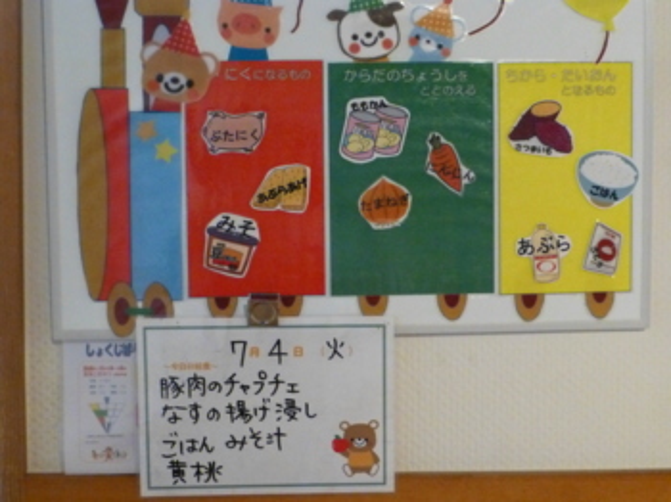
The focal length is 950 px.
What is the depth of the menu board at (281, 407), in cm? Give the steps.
Endpoints: (138, 407), (392, 407)
True span ≈ 29.7 cm
Span in pixels = 392 - 138 = 254 px
Distance = focal length × true span / span in pixels = 950 × 29.7 / 254 = 111.1 cm
